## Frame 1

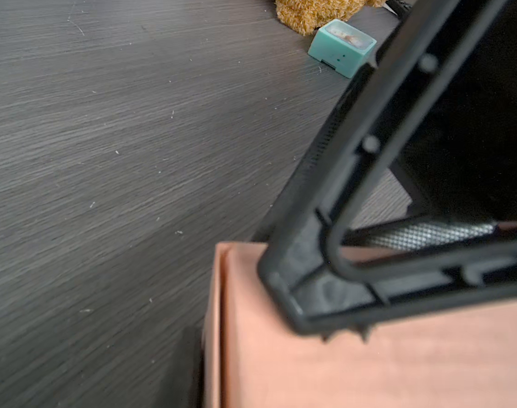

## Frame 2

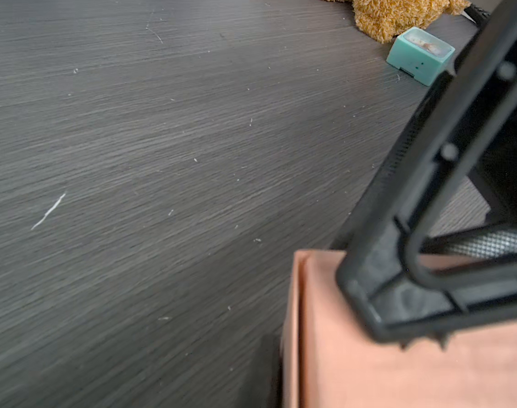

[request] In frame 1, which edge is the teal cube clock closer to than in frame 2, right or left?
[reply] left
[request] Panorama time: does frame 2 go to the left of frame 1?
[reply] yes
